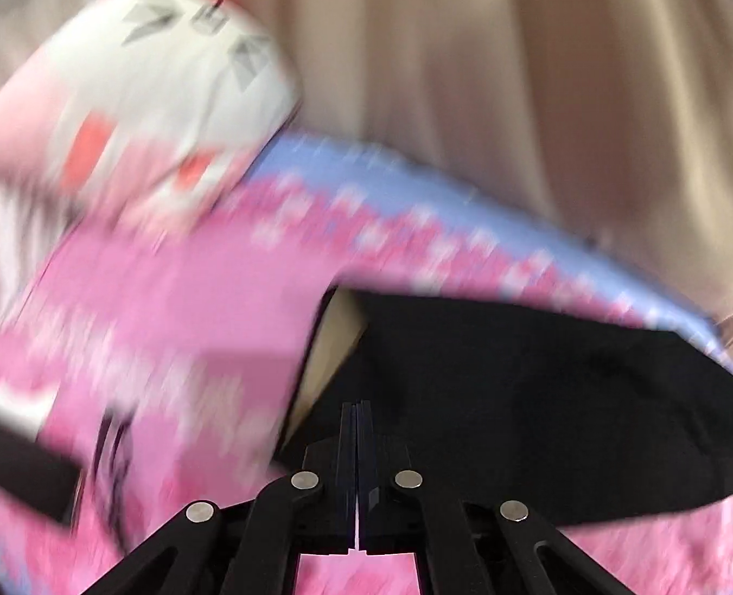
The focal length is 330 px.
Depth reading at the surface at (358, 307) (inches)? 14.9 inches.
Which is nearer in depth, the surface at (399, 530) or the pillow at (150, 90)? The surface at (399, 530).
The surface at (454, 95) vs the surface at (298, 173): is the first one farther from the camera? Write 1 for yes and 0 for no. 0
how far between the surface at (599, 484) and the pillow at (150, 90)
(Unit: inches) 27.8 inches.
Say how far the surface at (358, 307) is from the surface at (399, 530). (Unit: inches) 12.5 inches.
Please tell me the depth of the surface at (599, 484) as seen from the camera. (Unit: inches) 11.1 inches.
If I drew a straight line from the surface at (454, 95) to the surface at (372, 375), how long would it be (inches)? 16.4 inches.
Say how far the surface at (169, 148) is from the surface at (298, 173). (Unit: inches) 9.3 inches.
